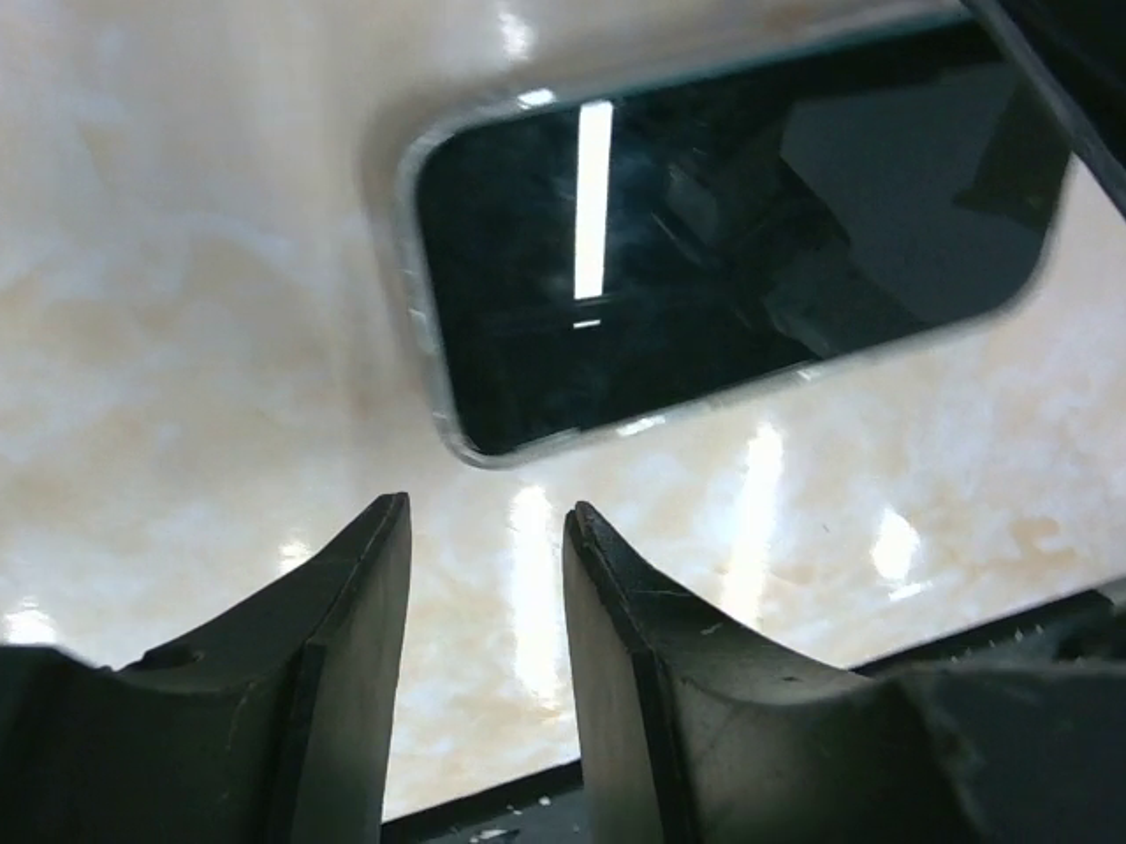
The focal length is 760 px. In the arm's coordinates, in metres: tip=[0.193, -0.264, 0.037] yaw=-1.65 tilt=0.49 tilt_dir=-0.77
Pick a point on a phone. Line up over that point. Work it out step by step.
Phone: at (694, 236)
Spot straight below the gripper: (441, 453)
Error right in the picture ≈ 0.051 m
Error up in the picture ≈ 0.047 m
Picture right, in the arm's axes = (cos(yaw), sin(yaw)) = (cos(-1.65), sin(-1.65)) = (-0.079, -0.997)
Picture up, in the arm's axes = (-sin(yaw), cos(yaw)) = (0.997, -0.079)
Move = error right · picture right + error up · picture up = 0.051 · (-0.079, -0.997) + 0.047 · (0.997, -0.079) = (0.043, -0.055) m
Target = tip + move = (0.193, -0.264) + (0.043, -0.055) = (0.236, -0.319) m
Length of the move = √(0.043² + (-0.055)²) = 0.070 m
Already lined up (within 0.02 m)? 0.070 ≥ 0.02, so no
